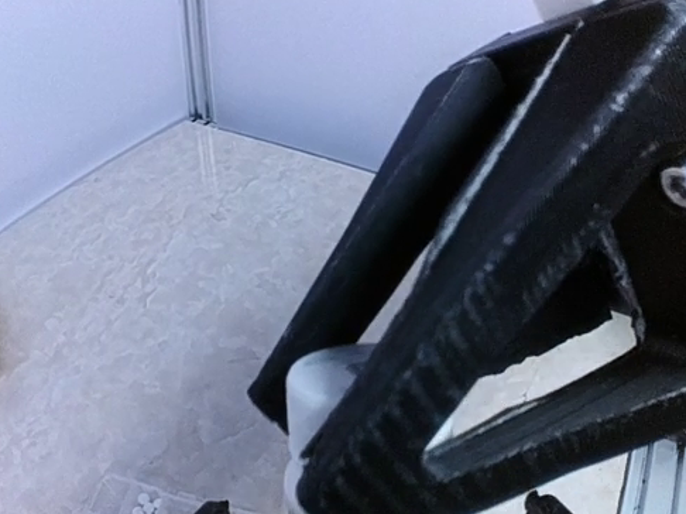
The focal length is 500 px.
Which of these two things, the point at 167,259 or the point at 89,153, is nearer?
the point at 167,259

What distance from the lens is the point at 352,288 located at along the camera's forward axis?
84 mm

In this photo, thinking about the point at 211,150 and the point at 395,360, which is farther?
the point at 211,150

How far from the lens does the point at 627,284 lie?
6.7 cm

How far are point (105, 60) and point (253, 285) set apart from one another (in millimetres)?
428

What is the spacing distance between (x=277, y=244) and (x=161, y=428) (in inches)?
9.12

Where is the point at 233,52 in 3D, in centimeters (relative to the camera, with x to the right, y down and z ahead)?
(-17.6, -32.5, 74.0)

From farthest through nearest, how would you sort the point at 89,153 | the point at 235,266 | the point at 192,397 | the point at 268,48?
the point at 268,48, the point at 89,153, the point at 235,266, the point at 192,397

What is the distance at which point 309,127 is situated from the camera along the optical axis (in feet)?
2.446

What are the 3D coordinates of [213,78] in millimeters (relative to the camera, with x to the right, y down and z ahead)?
(-220, -302, 791)

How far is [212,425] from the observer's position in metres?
0.346

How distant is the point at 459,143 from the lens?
0.283 ft

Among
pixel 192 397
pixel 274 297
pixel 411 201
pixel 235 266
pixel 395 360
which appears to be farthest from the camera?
pixel 235 266

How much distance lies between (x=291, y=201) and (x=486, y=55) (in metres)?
0.499

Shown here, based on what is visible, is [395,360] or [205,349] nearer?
[395,360]

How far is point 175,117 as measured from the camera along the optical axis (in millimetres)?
784

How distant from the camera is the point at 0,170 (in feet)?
1.739

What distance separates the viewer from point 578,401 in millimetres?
62

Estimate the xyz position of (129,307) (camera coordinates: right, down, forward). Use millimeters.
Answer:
(-201, 45, 438)

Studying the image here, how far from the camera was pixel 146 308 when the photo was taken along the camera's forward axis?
439mm

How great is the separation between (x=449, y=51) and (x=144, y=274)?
0.434 meters

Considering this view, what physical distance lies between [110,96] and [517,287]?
73.8 cm

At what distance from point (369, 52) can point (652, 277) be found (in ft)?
2.057
